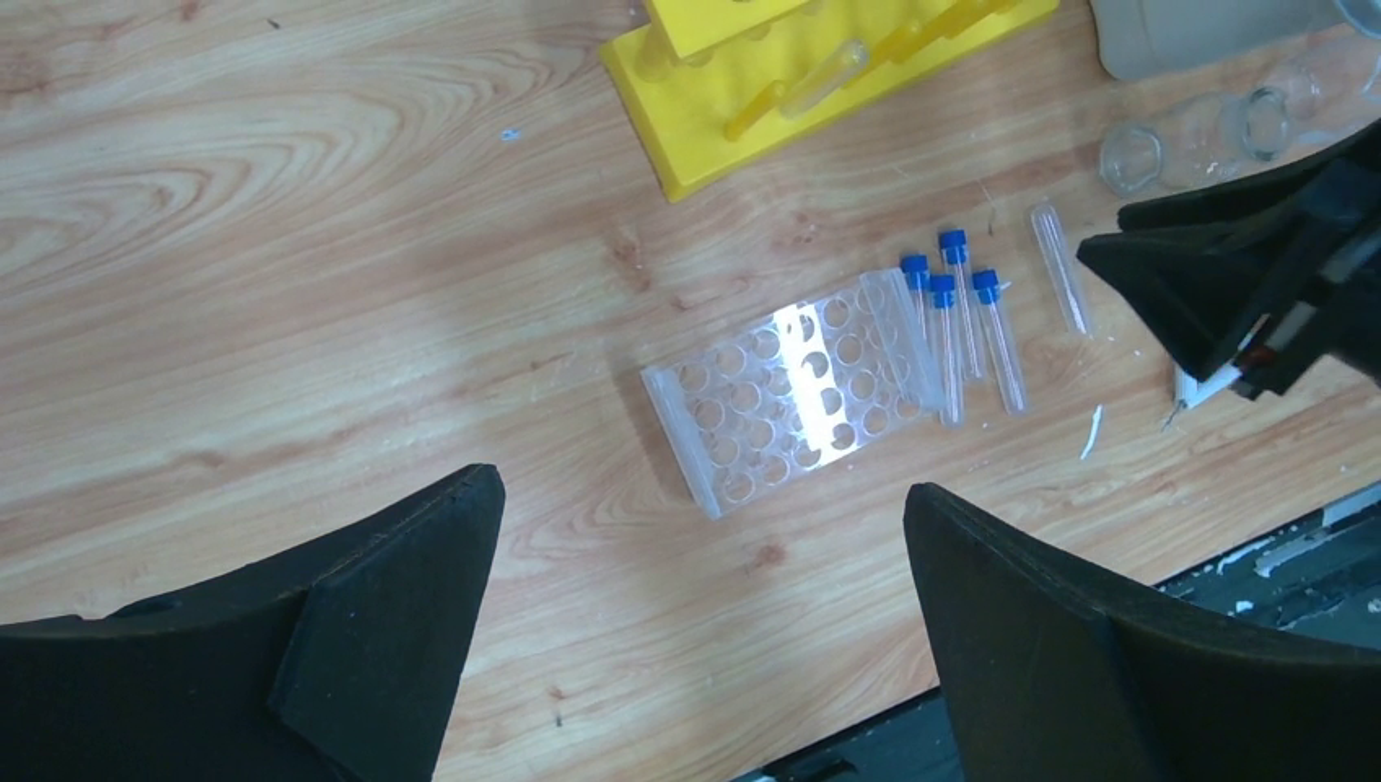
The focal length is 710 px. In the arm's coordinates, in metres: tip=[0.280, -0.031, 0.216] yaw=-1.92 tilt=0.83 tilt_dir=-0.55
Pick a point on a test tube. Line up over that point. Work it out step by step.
Test tube: at (986, 277)
Where the gripper would land: (614, 409)
Offset right in the picture ≈ 0.198 m
Offset up in the picture ≈ 0.072 m
Picture right, in the arm's axes = (cos(yaw), sin(yaw)) = (cos(-1.92), sin(-1.92)) = (-0.342, -0.940)
Picture up, in the arm's axes = (-sin(yaw), cos(yaw)) = (0.940, -0.342)
Move = offset right × picture right + offset up × picture up = 0.198 × (-0.342, -0.940) + 0.072 × (0.940, -0.342) = (0.000, -0.211) m
Goal = tip + move = (0.280, -0.031) + (0.000, -0.211) = (0.280, -0.242) m
Distance to move = √(0.000² + (-0.211)²) = 0.211 m
Already lined up (within 0.02 m)? 0.211 ≥ 0.02, so no
